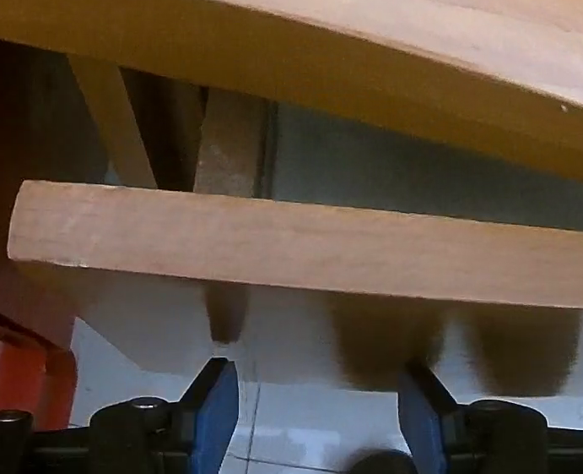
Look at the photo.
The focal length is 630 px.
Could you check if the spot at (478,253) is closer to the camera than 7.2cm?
no
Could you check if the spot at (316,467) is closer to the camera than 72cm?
yes
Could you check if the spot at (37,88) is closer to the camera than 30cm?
no
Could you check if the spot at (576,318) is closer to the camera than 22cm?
yes
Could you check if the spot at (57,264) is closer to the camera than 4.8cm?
no
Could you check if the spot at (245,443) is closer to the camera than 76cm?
yes
